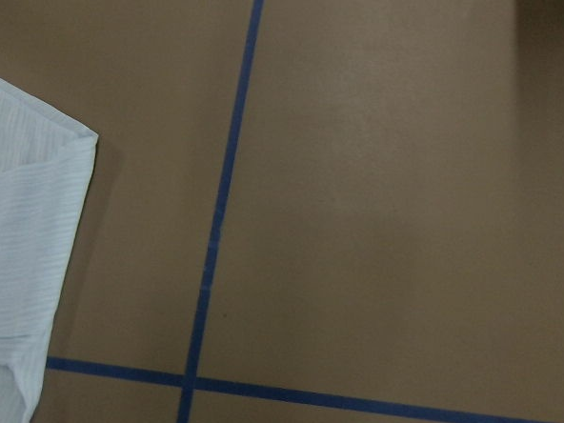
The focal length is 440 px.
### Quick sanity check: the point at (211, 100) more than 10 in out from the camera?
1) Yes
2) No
1

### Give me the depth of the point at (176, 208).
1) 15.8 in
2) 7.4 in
1

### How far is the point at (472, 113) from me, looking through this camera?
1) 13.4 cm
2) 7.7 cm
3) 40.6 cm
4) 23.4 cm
3

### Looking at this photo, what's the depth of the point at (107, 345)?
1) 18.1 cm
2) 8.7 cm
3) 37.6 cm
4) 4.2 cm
3

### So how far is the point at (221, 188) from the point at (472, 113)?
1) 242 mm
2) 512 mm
1

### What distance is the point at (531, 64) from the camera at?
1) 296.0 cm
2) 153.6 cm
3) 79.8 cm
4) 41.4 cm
4

